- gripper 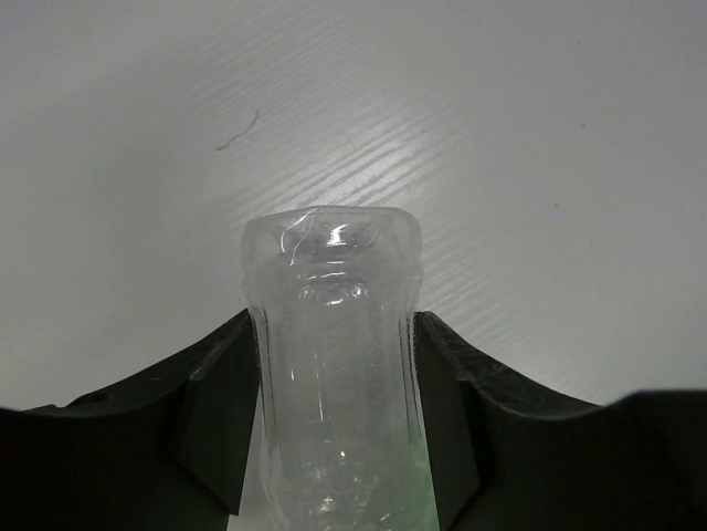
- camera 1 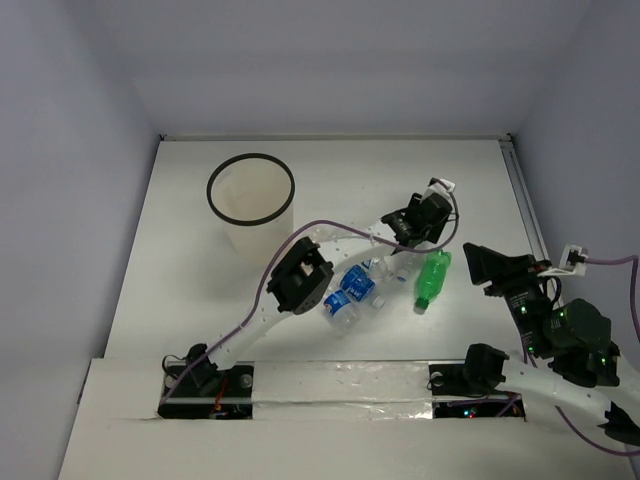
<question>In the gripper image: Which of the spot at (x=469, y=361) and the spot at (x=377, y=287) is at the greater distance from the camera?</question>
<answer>spot at (x=377, y=287)</answer>
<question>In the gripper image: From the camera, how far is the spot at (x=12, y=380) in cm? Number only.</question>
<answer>17.1</answer>
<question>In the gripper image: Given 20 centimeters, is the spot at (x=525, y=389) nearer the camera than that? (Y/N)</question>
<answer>Y.</answer>
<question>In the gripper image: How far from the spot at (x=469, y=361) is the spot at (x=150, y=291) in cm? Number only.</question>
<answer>13.5</answer>
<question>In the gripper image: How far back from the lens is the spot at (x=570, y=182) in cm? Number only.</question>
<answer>18.4</answer>
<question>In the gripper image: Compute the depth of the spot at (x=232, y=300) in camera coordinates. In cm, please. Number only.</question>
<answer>17.6</answer>
